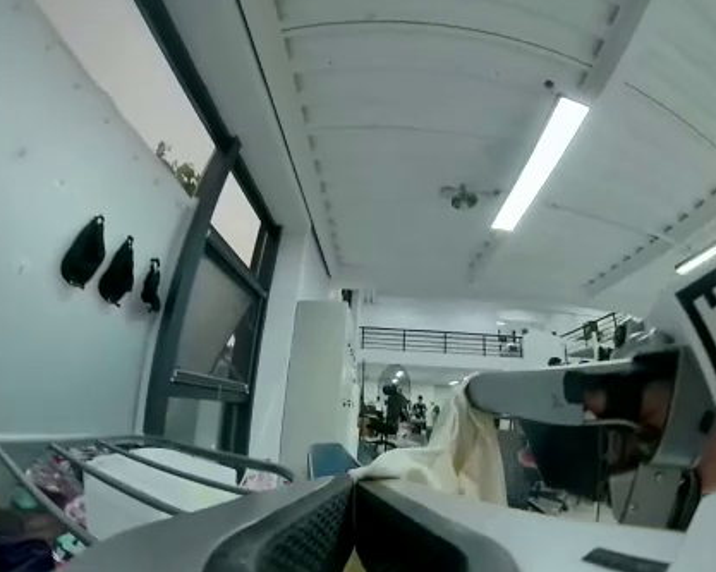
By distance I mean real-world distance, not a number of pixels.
I'd like to know the distance between the point at column 552, row 383 and the point at column 505, row 255.
3.24m

Would you say the point at column 552, row 383 lies more than 0.08m from where the camera is? Yes or no?
Yes

What is the distance between the point at column 332, row 117 and the point at column 332, row 289, measured point to point?
2.26m

is the camera less than 1m away from the point at column 304, row 255
Yes or no?
No

